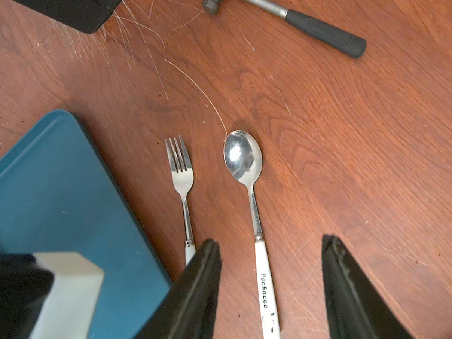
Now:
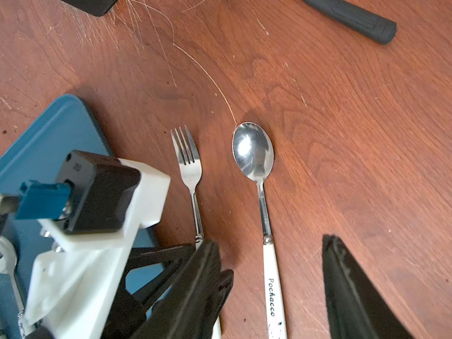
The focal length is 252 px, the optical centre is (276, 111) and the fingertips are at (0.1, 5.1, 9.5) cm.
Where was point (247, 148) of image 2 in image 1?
[237, 154]
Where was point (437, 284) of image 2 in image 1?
[409, 266]
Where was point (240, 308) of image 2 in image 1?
[235, 305]
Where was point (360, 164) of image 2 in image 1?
[339, 164]
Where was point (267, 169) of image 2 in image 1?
[256, 173]
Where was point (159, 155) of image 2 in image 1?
[153, 165]
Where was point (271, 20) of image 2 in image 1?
[256, 37]
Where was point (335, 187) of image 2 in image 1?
[318, 186]
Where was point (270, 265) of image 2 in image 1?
[262, 261]
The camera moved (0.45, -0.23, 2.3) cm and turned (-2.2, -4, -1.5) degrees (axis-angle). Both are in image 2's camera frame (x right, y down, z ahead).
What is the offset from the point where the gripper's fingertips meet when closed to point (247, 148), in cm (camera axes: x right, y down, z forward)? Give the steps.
Match in image 1: (237, 154)
Lens distortion: small
Without the rotation = (237, 154) rotated by (2.2, 4, 1.5) degrees = (254, 143)
Disparity in x = 254 - 247 = 7 px, too small to triangulate
Depth: about 21.3 cm
Right of the camera: about -2.4 cm
Down from the camera: about 2.9 cm
Offset = (right, down, depth) - fingertips = (-2.4, 2.9, 21.3) - (0.1, 5.1, 9.5) = (-2.5, -2.2, 11.8) cm
Between the fingers? no
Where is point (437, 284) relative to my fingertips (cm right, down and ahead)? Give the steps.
Match in image 1: (409, 266)
Lens distortion: small
Without the rotation = (409, 266) rotated by (2.2, 4, 1.5) degrees = (425, 262)
Disparity in y = 262 - 284 = -22 px
Pixels from centre = 262 - 111 = 151 px
Depth = (focal length * move down - pixels from centre * move ahead) / disparity = (252 * (-0.23) - 151 * 2.3) / (-22) = (-57.96 - 347.3) / (-22) = -405.26 / (-22) = 18.4 cm
Right of the camera: about 11.9 cm
Down from the camera: about 11.8 cm
Offset = (right, down, depth) - fingertips = (11.9, 11.8, 18.4) - (0.1, 5.1, 9.5) = (11.8, 6.7, 8.9) cm
Between the fingers? no
